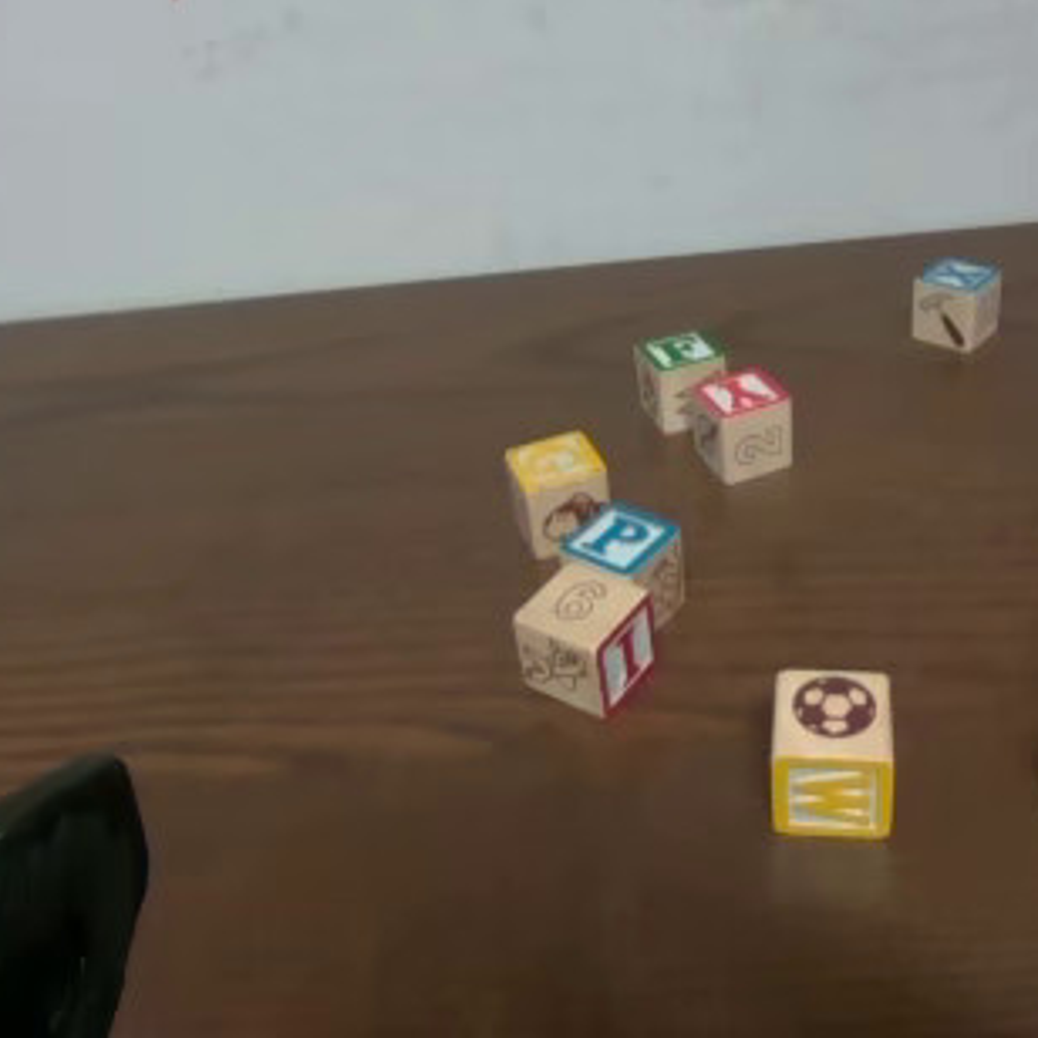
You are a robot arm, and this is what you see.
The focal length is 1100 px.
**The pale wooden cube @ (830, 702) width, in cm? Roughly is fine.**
Looks like 3 cm.

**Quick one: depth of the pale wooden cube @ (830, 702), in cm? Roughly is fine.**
Roughly 28 cm.

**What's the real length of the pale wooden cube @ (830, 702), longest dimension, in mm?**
It's 42 mm long.

